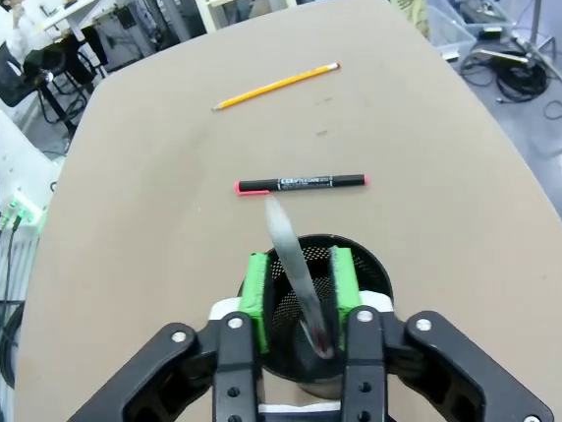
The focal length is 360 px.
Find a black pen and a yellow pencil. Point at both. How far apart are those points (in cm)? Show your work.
Black pen: pixel (261, 186), depth ~ 35.2 cm
Yellow pencil: pixel (331, 67), depth ~ 45.8 cm
Difference across the image ~ 18.1 cm
Depth difference = 45.8 - 35.2 = 10.6 cm
Distance = sqrt(difference across the image**2 + depth difference**2) = sqrt(18.1**2 + 10.6**2) = 21.0 cm
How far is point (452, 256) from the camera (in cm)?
26.9
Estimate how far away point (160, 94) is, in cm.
53.2
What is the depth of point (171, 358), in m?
0.081
